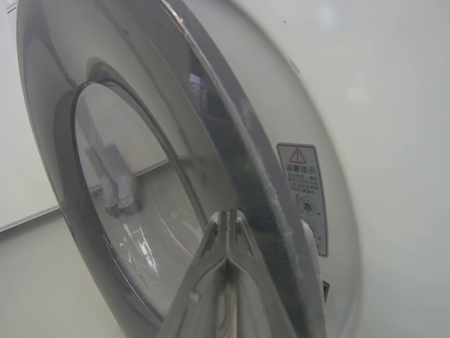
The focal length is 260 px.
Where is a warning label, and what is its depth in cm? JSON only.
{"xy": [306, 197], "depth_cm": 17.4}
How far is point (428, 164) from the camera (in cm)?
11.7
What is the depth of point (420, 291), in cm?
13.9
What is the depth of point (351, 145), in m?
0.136
